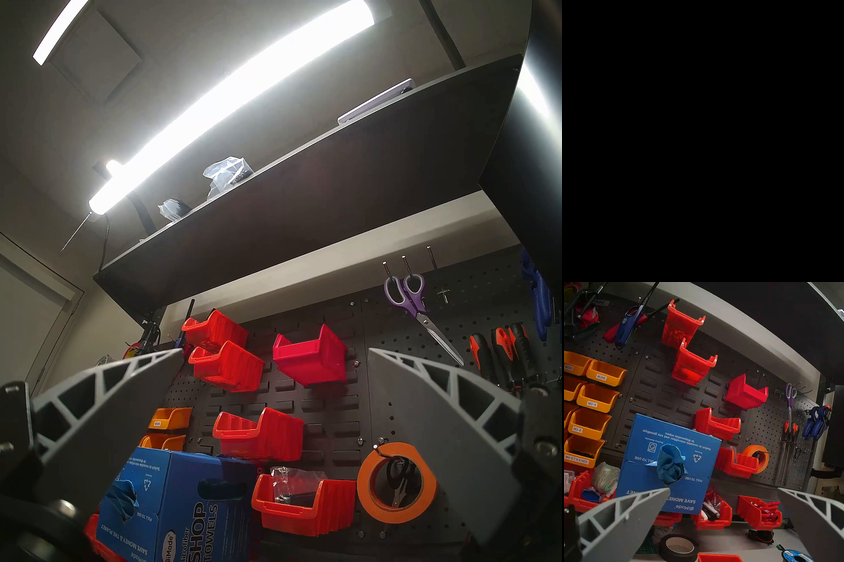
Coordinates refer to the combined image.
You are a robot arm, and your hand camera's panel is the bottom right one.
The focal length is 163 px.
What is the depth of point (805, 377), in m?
1.008
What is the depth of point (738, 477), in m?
0.691
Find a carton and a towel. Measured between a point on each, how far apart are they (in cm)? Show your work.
Carton: at (676, 432), depth ≈ 32.4 cm
Towel: at (669, 465), depth ≈ 30.3 cm
Offset across the image ≈ 6.4 cm
Depth offset = 32.4 - 30.3 = 2.1 cm
Straight-line distance = √(offset across the image² + depth offset²) = √(6.4² + 2.1²) = 6.7 cm
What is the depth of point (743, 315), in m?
0.778
